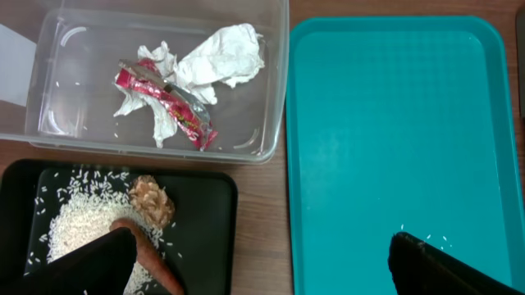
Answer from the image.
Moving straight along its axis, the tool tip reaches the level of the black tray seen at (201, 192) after 21.4 cm.
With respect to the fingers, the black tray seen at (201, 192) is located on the left.
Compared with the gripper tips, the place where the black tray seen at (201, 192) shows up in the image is higher.
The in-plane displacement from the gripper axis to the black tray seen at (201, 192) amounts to 8.0 cm to the left and 13.1 cm down.
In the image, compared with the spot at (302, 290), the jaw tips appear higher.
